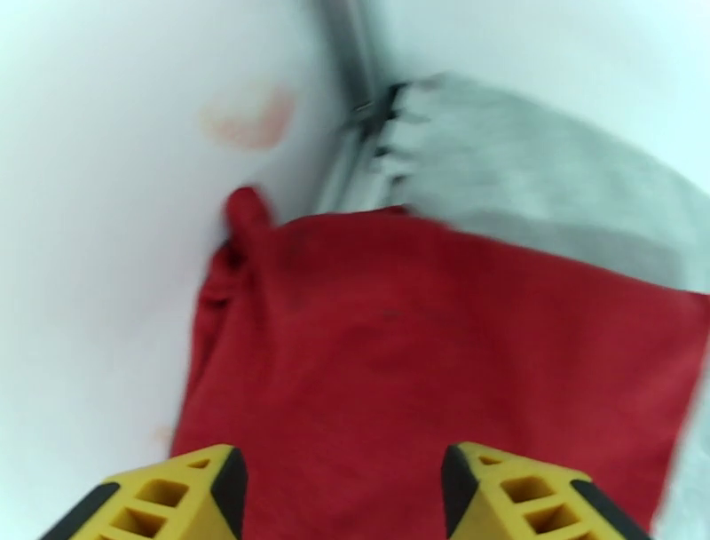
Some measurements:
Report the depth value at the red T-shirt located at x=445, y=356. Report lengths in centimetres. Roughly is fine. roughly 16 cm
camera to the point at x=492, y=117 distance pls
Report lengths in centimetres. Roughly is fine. roughly 20 cm
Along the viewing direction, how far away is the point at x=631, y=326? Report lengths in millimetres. roughly 137 mm
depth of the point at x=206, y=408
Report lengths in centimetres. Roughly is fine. roughly 18 cm
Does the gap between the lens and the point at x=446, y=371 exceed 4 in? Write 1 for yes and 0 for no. 1
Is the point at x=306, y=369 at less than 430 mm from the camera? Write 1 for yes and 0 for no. 1
